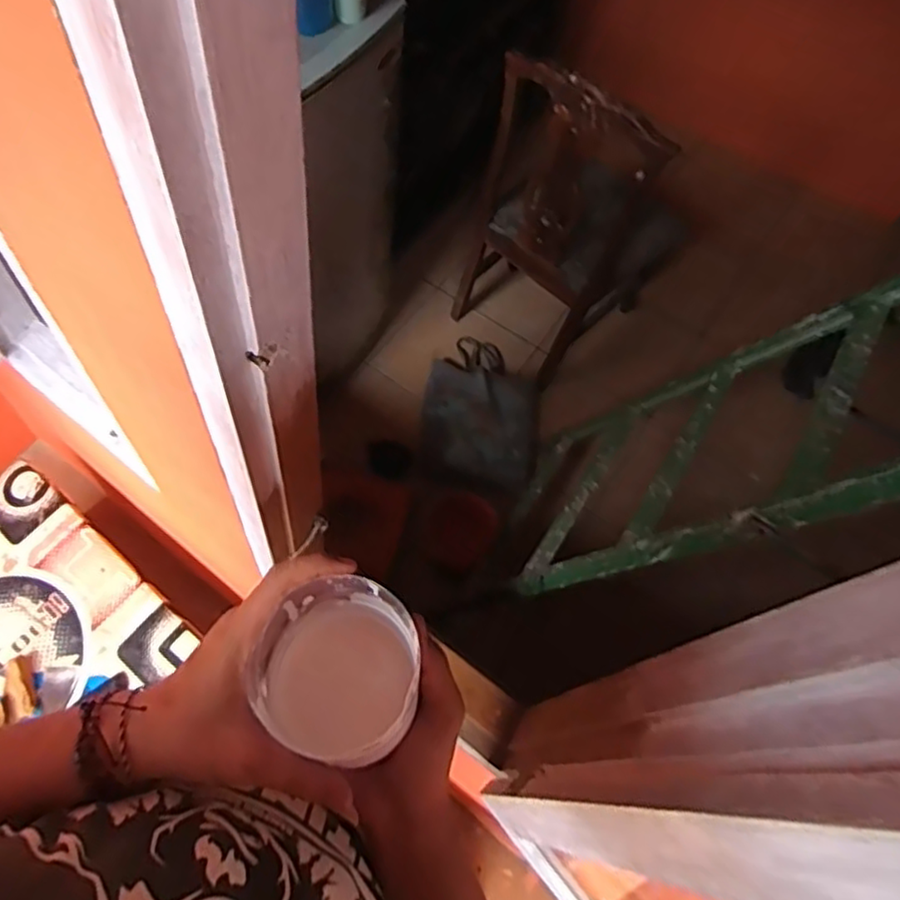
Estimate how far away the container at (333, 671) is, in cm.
38.3
